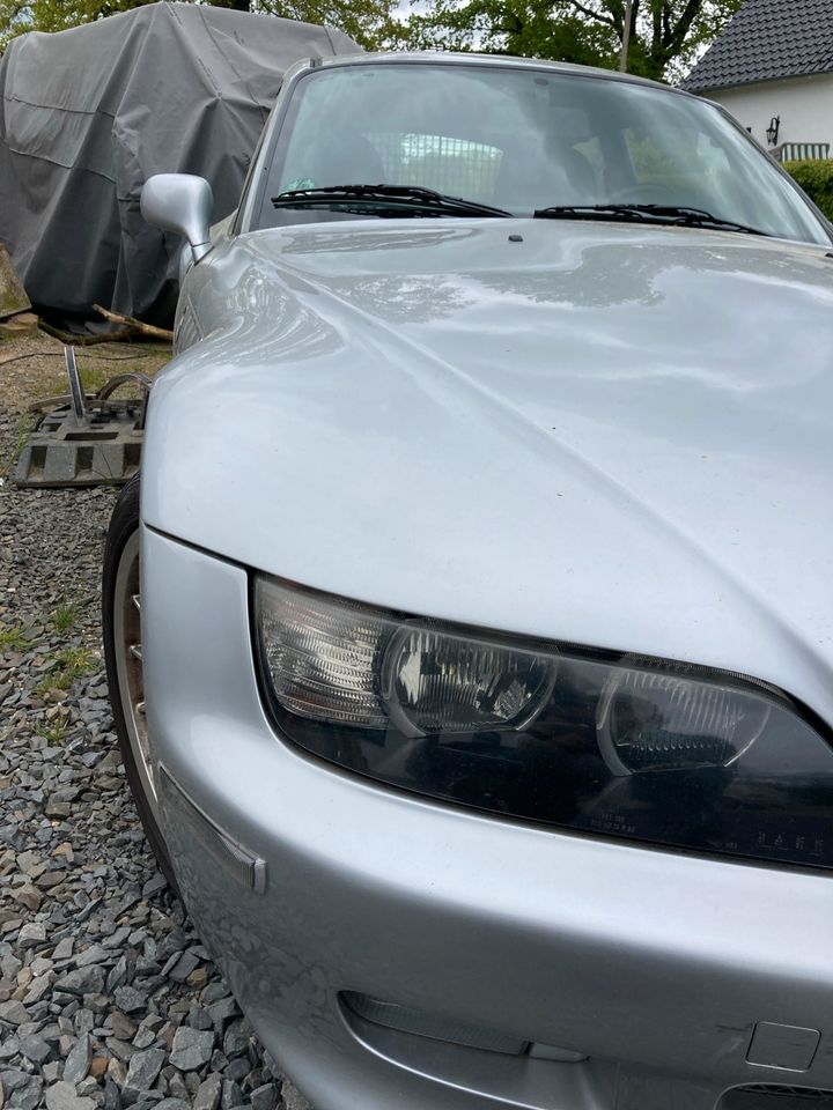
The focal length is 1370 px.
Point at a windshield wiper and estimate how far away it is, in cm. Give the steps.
Location: (388, 199)
Edges: (274, 197), (510, 213)
Apparent size = √((510 − 274)² + (213 − 197)²) = 237 px
True size ≈ 52.8 cm
Distance = focal length × true size / apparent size = 1370 × 52.8 / 237 = 305.2 cm
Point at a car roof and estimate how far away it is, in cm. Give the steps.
Location: (485, 60)
Edges: (315, 60), (679, 91)
Apparent size = √((679 − 315)² + (91 − 60)²) = 365 px
True size ≈ 92.9 cm
Distance = focal length × true size / apparent size = 1370 × 92.9 / 365 = 348.7 cm
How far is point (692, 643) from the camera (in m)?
1.850
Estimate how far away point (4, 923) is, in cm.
257.2
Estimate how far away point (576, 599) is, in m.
1.875
